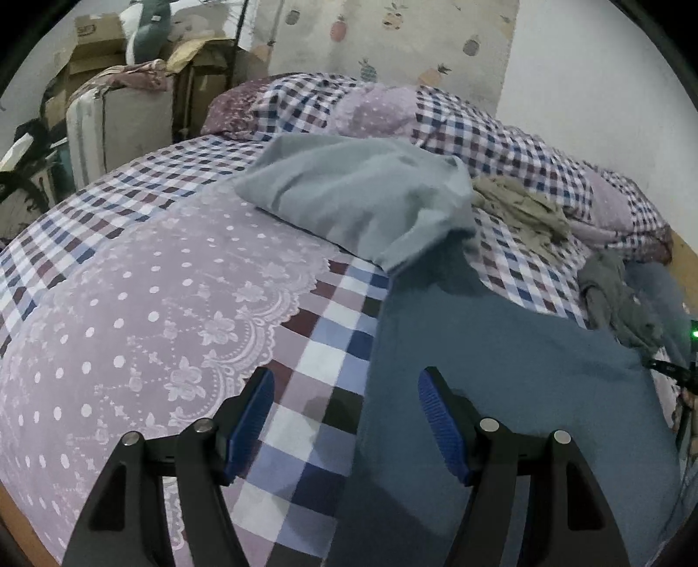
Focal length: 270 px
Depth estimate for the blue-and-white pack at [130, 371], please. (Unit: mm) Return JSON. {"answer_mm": null}
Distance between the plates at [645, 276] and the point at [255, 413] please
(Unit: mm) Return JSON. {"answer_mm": null}
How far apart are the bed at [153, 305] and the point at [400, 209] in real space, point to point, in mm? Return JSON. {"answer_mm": 227}
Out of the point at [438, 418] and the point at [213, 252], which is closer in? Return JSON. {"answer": "point at [438, 418]"}
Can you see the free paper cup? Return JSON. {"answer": false}
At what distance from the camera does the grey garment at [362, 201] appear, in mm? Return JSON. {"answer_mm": 251}
